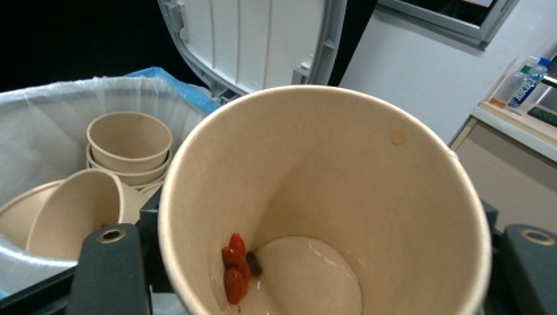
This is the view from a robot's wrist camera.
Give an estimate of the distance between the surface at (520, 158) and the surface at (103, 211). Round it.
Going straight from the surface at (520, 158) to the surface at (103, 211) covers 140 centimetres.
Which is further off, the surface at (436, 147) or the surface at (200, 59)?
Seen from the camera, of the surface at (436, 147) and the surface at (200, 59) the further one is the surface at (200, 59).
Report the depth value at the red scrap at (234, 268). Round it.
The image puts the red scrap at (234, 268) at a depth of 11 centimetres.
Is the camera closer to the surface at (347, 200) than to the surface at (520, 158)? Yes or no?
yes
